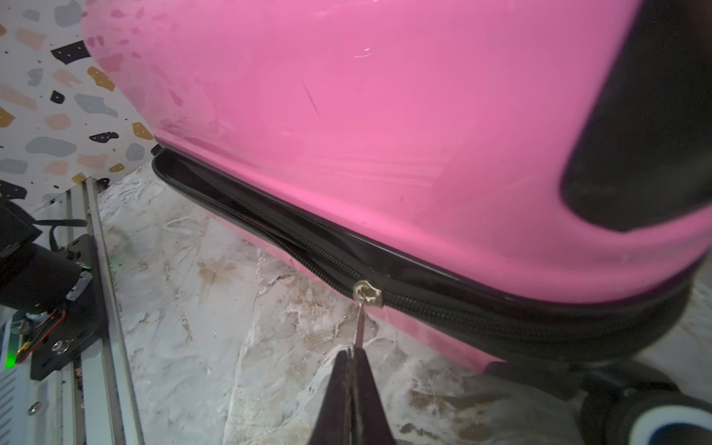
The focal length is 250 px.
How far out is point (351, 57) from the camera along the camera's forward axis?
63mm

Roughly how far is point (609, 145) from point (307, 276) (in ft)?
0.798

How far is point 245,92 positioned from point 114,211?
0.492 metres

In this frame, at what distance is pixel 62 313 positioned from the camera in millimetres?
294

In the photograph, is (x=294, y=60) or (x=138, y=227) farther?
(x=138, y=227)

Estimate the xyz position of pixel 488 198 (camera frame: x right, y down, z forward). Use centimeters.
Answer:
(3.4, -0.5, 6.1)

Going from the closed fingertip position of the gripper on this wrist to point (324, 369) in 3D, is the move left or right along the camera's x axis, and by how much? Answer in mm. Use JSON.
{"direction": "left", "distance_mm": 22}

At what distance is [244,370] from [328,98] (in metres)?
0.231

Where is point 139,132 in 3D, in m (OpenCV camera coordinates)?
(-0.458, -0.180, 0.542)

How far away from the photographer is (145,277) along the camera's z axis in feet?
1.037

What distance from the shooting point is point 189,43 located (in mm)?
98

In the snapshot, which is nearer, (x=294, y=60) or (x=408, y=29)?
(x=408, y=29)

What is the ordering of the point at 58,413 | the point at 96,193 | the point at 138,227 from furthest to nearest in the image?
the point at 96,193 → the point at 138,227 → the point at 58,413

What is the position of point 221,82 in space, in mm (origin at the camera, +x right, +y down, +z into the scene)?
(-52, -52, 101)

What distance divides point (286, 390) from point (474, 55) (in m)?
0.234

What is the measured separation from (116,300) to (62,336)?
54 millimetres

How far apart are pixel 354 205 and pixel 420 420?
0.527 feet

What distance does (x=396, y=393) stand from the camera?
18.4cm

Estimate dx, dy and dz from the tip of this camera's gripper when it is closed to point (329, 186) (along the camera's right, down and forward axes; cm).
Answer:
(-0.9, -6.3, 0.3)

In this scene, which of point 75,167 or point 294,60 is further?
point 75,167

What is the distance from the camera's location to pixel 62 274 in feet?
0.979

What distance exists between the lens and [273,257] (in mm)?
287

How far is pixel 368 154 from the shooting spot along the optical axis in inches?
2.98

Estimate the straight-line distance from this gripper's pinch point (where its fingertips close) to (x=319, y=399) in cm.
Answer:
12.8

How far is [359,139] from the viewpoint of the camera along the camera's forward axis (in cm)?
7.5

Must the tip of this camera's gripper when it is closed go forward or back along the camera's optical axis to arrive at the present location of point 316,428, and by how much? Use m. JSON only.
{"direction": "back", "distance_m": 0.034}

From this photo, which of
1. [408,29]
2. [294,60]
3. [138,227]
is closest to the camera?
[408,29]
